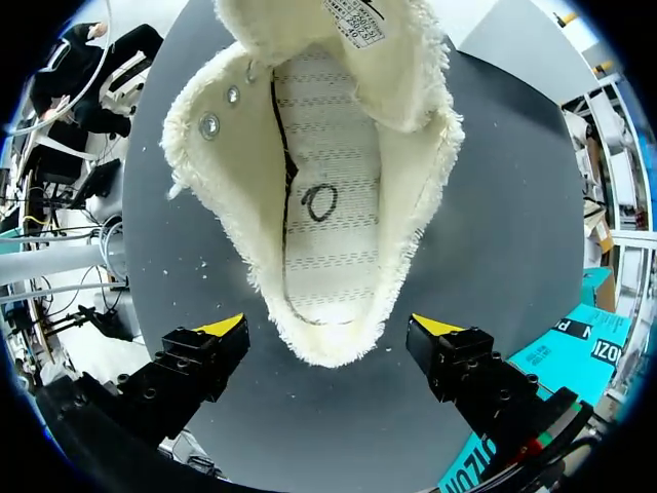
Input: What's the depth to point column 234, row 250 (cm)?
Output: 14.9 cm.
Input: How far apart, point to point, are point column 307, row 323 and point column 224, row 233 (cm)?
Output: 8.8 cm.
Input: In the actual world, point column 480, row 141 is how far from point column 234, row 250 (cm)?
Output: 24.0 cm.
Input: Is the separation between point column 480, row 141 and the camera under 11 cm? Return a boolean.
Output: False
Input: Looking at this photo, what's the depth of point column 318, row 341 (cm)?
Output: 12.4 cm.
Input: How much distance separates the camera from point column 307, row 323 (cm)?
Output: 13.8 cm.
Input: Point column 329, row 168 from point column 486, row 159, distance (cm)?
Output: 15.3 cm.
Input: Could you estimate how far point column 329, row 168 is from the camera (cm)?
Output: 14.0 cm.
